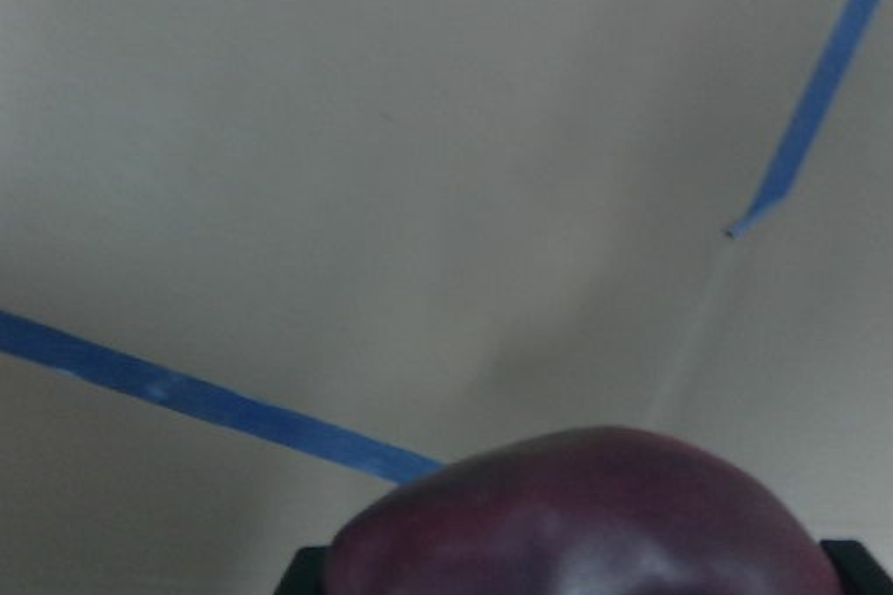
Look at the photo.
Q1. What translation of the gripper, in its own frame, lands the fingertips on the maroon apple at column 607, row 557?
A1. right: 4 mm, up: 15 mm, back: 28 mm

